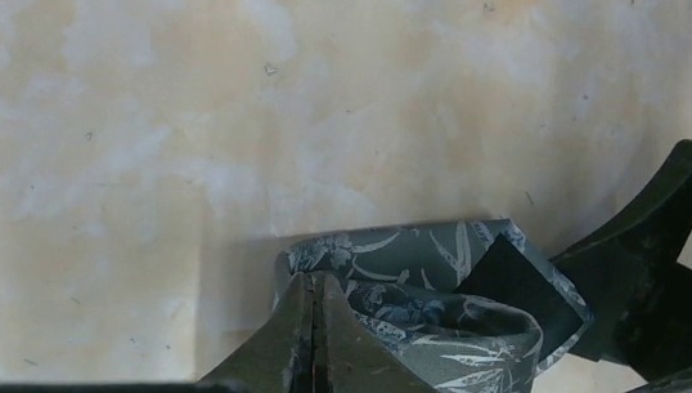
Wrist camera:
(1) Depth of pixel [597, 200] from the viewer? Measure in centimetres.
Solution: 26.8cm
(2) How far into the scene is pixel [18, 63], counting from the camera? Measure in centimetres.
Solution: 15.9cm
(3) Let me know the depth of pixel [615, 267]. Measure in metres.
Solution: 0.233m
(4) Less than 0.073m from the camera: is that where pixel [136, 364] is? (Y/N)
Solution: N
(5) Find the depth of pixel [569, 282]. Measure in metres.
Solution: 0.232m
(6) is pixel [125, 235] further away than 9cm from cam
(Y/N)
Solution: Y
